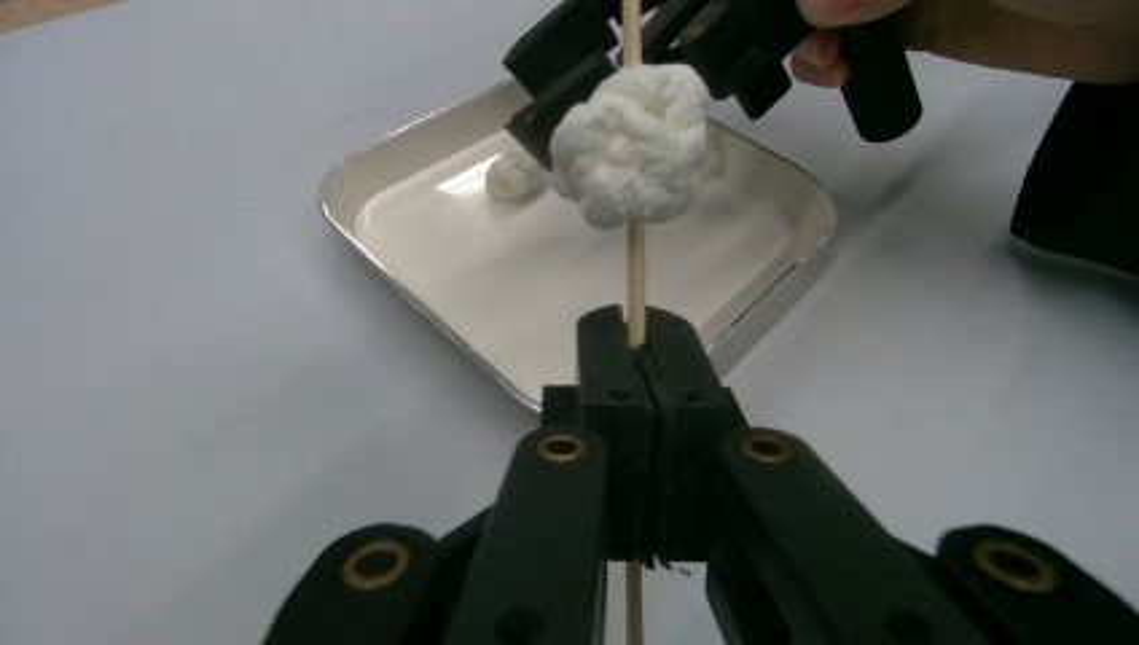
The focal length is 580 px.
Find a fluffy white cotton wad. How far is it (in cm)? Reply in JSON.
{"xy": [629, 154], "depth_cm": 9.0}
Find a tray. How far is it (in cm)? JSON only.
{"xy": [503, 267], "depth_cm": 20.9}
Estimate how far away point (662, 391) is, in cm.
8.1
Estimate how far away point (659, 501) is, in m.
0.079
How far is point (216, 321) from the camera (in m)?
0.190
